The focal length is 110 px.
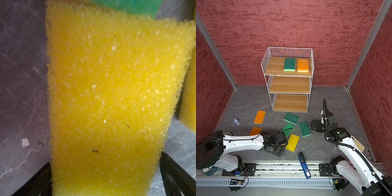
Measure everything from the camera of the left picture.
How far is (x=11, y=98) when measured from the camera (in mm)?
90

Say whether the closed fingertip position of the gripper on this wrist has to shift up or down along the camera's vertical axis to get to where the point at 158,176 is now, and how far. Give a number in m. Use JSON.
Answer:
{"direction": "down", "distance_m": 0.018}

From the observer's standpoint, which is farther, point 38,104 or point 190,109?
point 38,104

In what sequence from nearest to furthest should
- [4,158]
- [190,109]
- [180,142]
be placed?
[190,109]
[180,142]
[4,158]

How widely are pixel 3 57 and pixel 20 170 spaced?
0.311 ft

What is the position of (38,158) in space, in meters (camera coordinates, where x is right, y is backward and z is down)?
(-0.052, -0.106, 0.051)

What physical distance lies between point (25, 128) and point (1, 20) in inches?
2.81

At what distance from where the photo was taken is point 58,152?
0.082 metres

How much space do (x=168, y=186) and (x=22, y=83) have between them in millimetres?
128

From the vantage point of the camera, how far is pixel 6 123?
9.8cm

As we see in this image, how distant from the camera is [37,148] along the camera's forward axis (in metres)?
0.102

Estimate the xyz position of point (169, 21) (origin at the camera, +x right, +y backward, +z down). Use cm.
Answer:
(4.2, -6.0, -4.2)

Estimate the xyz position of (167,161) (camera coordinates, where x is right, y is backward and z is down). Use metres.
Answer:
(0.052, -0.078, 0.045)

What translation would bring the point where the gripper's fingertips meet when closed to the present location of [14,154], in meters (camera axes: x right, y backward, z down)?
(-0.083, -0.013, -0.003)

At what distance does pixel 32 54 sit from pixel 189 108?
108 mm

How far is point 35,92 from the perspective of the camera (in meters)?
0.086

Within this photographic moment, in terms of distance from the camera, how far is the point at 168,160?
77 mm

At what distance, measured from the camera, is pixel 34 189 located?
2.68 inches

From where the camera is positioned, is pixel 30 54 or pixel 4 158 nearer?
pixel 30 54

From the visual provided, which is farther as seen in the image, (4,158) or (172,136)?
(4,158)

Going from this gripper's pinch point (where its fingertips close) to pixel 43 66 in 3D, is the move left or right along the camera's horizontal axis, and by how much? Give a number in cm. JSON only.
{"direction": "left", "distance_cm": 4.7}

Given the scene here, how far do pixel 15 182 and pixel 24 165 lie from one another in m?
0.025

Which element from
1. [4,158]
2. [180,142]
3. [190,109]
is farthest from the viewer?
[4,158]

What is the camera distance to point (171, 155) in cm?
8.9

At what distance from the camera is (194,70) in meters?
0.059

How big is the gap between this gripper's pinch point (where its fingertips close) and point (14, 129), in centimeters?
8.2

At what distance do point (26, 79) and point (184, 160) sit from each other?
14.2cm
